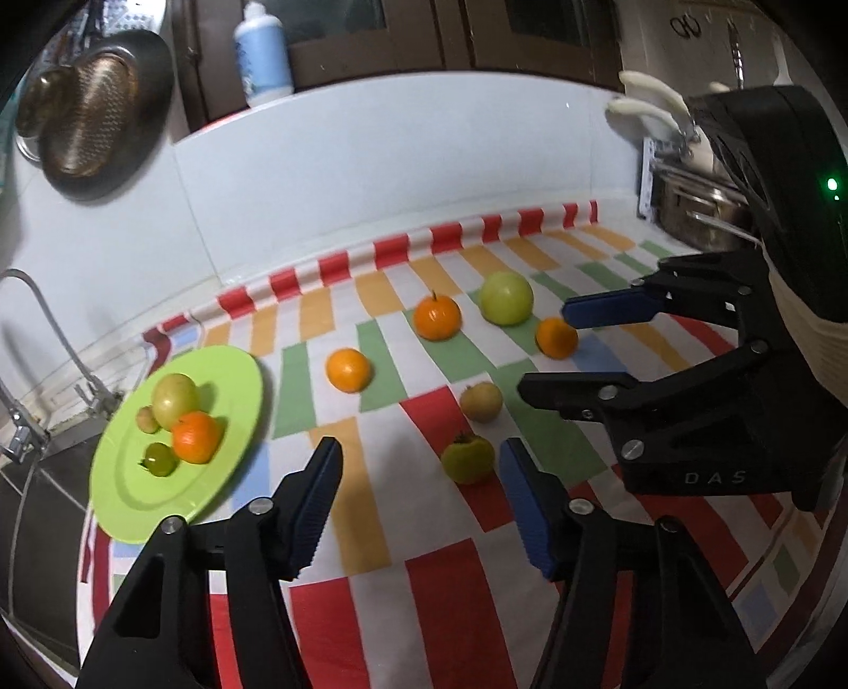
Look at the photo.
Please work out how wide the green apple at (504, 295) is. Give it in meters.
0.05
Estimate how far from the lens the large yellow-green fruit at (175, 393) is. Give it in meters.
0.21
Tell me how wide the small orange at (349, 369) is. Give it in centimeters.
3
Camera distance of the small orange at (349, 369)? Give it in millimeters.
231
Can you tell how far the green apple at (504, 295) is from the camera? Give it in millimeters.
261
